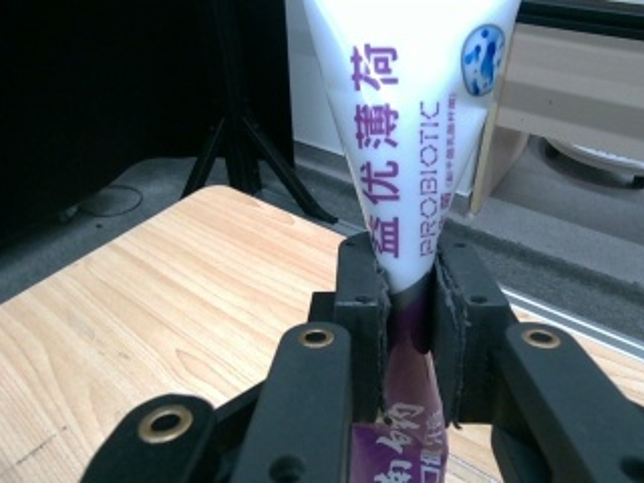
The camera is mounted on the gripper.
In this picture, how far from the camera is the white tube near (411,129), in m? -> 0.072m
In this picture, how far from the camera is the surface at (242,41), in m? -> 1.268m
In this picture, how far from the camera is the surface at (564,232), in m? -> 1.301m
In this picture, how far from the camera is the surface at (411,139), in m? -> 0.073m
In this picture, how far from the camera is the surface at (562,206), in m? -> 1.401m
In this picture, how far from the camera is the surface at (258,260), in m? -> 0.413m
